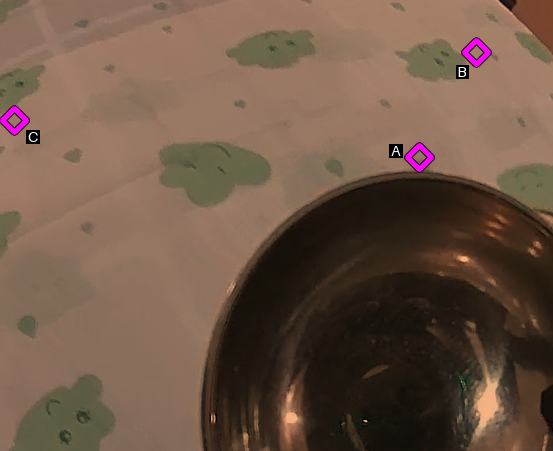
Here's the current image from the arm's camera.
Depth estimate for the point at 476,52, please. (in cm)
About 39.1 cm

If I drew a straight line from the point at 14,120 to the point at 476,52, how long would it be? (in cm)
About 37.3 cm

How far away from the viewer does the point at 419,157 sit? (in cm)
About 32.3 cm

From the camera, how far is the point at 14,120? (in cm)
About 31.1 cm

